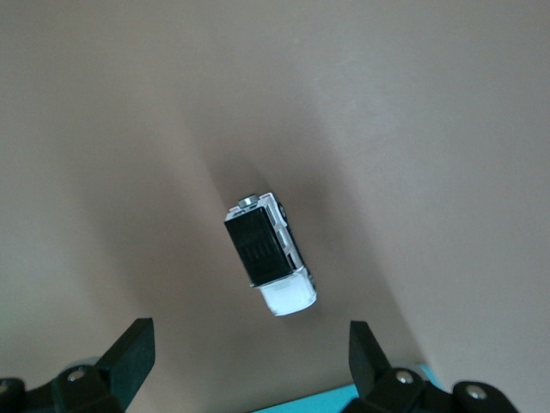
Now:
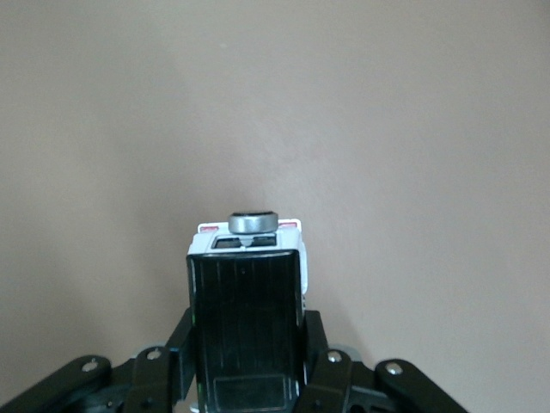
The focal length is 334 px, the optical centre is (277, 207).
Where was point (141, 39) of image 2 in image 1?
[225, 33]
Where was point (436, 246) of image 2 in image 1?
[482, 240]
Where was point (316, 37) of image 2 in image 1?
[390, 30]
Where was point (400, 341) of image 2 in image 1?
[434, 316]
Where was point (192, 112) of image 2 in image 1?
[267, 102]
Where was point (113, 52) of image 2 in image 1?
[201, 46]
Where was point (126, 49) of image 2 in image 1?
[212, 42]
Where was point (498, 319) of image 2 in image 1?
[534, 311]
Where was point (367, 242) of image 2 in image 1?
[415, 229]
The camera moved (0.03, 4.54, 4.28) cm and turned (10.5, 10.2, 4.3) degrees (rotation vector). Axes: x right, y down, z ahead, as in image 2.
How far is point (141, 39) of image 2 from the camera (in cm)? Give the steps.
Same point in image 1: (225, 33)
Lens distortion: small
With the camera's turn undone = (225, 33) rotated by (-10.5, -10.2, -4.3) degrees = (157, 105)
Disparity in y = 105 - 39 = 66 px
Pixels from centre = 105 - 207 = -102 px
Depth = (focal length * move down - pixels from centre * move ahead) / disparity = (334 * 4.54 - (-102) * 4.28) / 66 = (1516.36 - (-436.56)) / 66 = 1952.92 / 66 = 29.6 cm
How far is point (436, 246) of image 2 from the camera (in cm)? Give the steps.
Same point in image 1: (482, 240)
Lens distortion: small
With the camera's turn undone = (482, 240) rotated by (-10.5, -10.2, -4.3) degrees = (416, 285)
Disparity in y = 285 - 246 = 39 px
Pixels from centre = 285 - 207 = 78 px
Depth = (focal length * move down - pixels from centre * move ahead) / disparity = (334 * 4.54 - 78 * 4.28) / 39 = (1516.36 - 333.84) / 39 = 1182.52 / 39 = 30.3 cm
